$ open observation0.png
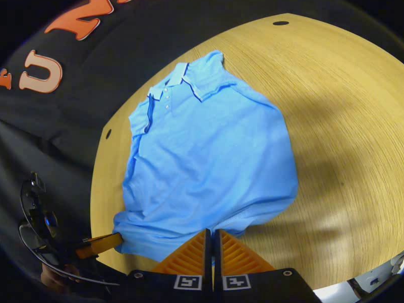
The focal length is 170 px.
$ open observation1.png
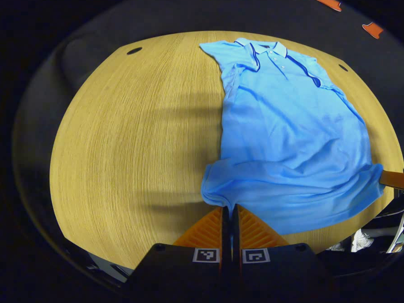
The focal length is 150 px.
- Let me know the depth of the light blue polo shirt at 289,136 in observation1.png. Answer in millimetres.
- 187 millimetres
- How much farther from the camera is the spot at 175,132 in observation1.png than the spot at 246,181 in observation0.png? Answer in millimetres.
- 42 millimetres
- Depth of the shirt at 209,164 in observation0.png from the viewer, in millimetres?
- 210 millimetres
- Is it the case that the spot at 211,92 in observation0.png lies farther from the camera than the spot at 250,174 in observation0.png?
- yes
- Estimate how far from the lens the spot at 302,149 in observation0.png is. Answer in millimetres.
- 149 millimetres
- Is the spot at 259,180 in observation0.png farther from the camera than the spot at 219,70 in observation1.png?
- no
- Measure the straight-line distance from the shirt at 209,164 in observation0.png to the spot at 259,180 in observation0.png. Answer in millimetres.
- 74 millimetres
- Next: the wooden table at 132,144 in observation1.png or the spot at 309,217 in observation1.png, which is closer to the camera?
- the spot at 309,217 in observation1.png
